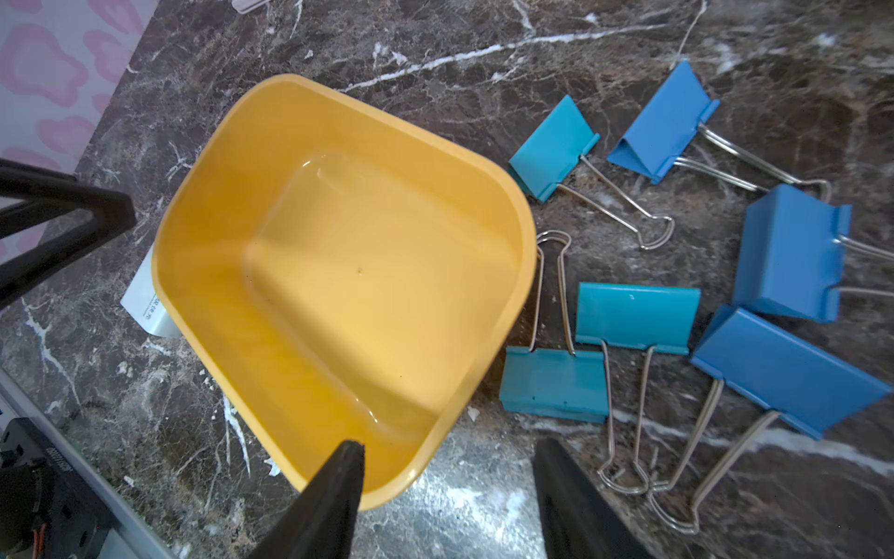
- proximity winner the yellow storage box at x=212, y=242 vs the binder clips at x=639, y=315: binder clips
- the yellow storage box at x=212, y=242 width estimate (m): 0.164
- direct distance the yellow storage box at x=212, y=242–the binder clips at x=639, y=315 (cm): 29.3
